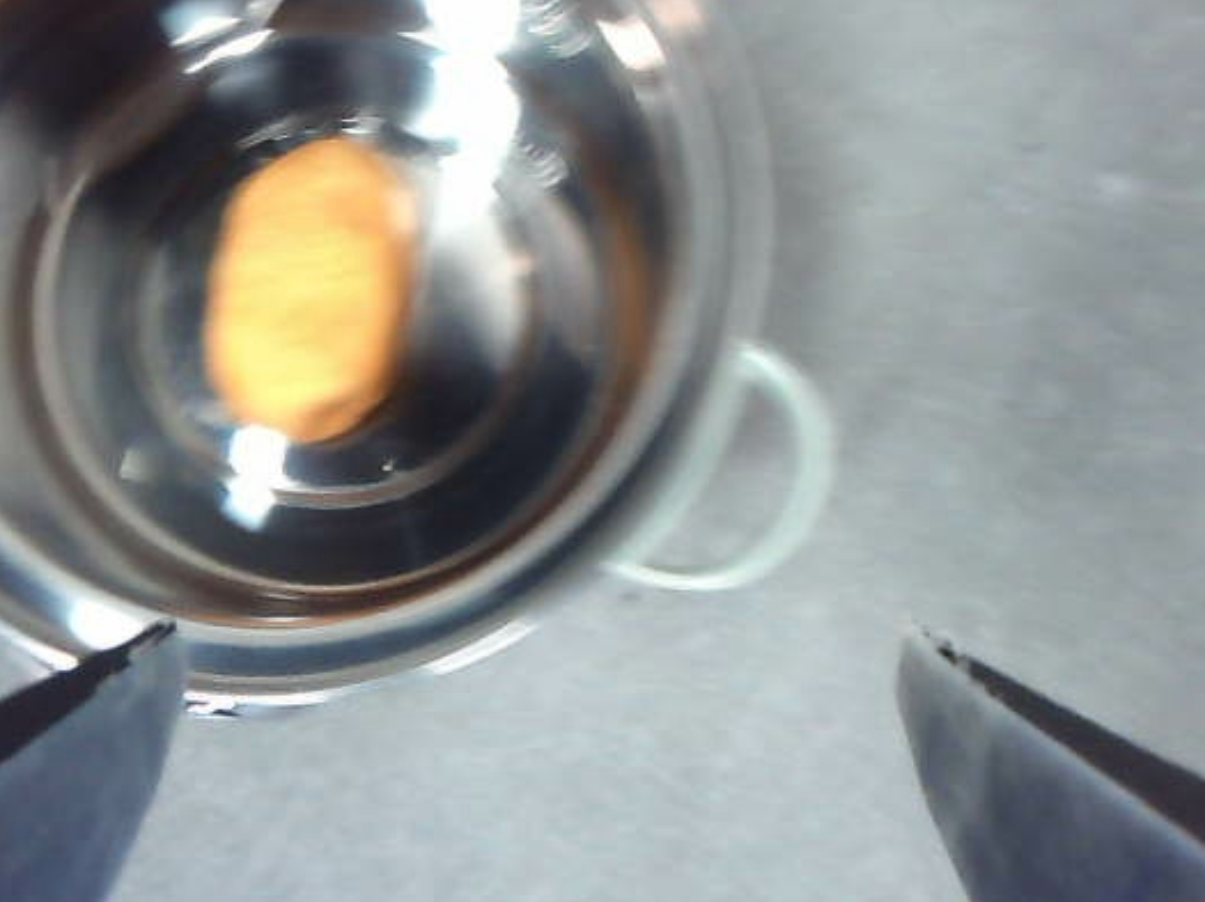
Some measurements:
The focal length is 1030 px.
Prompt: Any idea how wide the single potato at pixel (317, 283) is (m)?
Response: 0.054 m

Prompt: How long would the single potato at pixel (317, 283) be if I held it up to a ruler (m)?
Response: I'd say 0.088 m.

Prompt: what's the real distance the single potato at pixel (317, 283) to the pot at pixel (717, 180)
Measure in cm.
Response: Just about 11.3 cm.

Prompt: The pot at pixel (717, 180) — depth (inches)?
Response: Looks like 10.9 in.

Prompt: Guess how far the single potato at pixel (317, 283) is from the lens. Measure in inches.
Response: Looks like 11.3 in.

